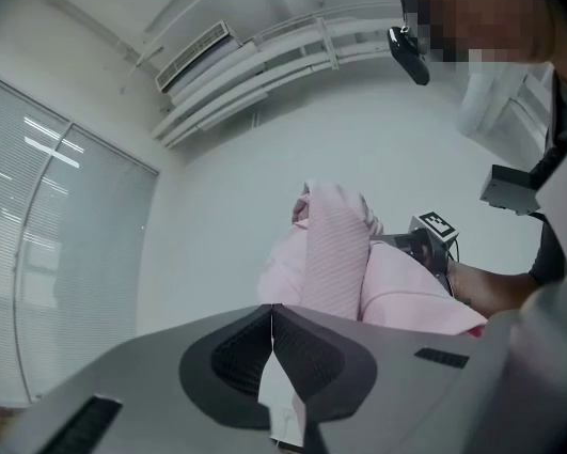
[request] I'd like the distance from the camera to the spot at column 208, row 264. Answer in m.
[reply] About 1.160 m.
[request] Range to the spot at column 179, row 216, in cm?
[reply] About 150.1 cm.
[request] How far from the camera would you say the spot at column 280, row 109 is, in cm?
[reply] About 137.4 cm.
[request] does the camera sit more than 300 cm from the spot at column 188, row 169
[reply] No.
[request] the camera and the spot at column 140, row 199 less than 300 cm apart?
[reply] Yes.
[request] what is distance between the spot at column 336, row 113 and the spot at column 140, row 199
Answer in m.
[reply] About 1.967 m.
